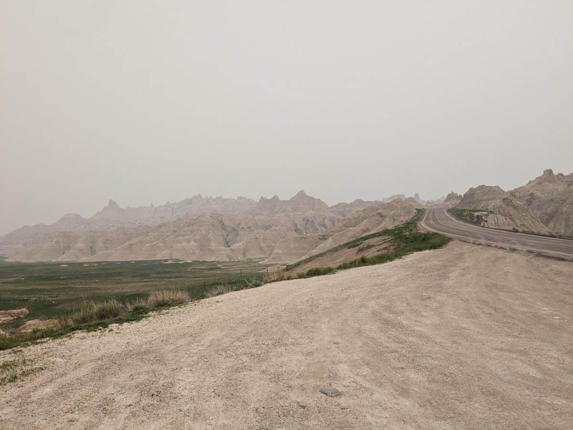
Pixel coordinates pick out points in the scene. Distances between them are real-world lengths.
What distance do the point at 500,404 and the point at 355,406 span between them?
2.17m

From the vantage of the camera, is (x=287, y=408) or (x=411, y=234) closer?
(x=287, y=408)

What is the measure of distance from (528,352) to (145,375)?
8.10m

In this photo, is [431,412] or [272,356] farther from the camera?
[272,356]

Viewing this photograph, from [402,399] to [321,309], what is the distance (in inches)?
209

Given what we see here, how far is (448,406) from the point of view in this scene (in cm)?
400

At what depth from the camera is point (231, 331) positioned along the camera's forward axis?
8.02 metres

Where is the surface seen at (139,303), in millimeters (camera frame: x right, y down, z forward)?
(-7279, 4377, 13039)

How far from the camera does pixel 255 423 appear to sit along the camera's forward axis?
12.7ft

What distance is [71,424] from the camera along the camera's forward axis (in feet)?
13.7

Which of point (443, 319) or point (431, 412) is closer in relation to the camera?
point (431, 412)

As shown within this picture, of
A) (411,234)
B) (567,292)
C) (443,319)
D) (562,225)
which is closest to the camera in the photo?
(443,319)

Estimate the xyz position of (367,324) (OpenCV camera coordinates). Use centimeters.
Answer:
(234, 313, 757)

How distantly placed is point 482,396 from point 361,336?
111 inches

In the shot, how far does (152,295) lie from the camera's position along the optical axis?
13.9m

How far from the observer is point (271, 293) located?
13328mm

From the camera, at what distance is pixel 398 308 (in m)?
8.72

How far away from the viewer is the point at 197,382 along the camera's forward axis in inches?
203

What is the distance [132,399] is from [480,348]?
714cm

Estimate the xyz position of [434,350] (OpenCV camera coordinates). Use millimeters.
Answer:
(3264, 2980, 5809)

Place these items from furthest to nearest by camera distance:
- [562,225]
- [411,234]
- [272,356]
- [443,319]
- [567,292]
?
1. [562,225]
2. [411,234]
3. [567,292]
4. [443,319]
5. [272,356]

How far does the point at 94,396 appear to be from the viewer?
499 cm

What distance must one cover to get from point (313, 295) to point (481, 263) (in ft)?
34.1
